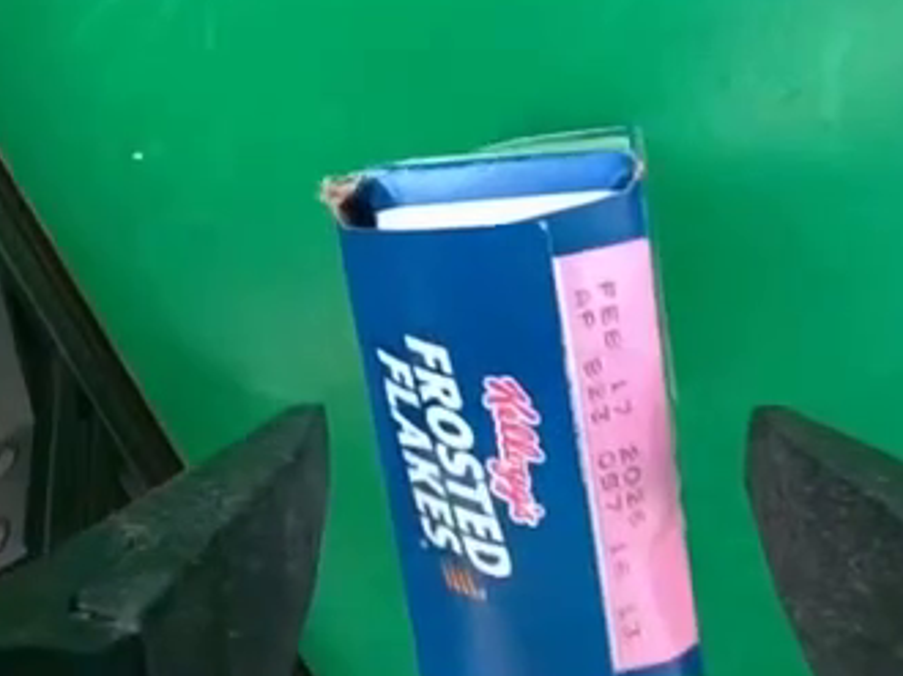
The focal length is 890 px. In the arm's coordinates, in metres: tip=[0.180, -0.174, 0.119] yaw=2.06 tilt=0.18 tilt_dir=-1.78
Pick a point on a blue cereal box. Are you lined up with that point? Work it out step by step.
Blue cereal box: at (524, 433)
Spot straight below the gripper: (542, 438)
Error right in the image ≈ -0.003 m
Error up in the image ≈ 0.001 m
Image right, in the arm's axes = (cos(yaw), sin(yaw)) = (cos(2.06), sin(2.06)) = (-0.470, 0.883)
Image up, in the arm's axes = (-sin(yaw), cos(yaw)) = (-0.883, -0.470)
Move = error right × image right + error up × image up = -0.003 × (-0.470, 0.883) + 0.001 × (-0.883, -0.470) = (0.001, -0.003) m
Target = tip + move = (0.180, -0.174) + (0.001, -0.003) = (0.181, -0.177) m
Length of the move = √(0.001² + (-0.003)²) = 0.003 m
Lined up (within 0.02 m)? 0.003 < 0.02, so yes
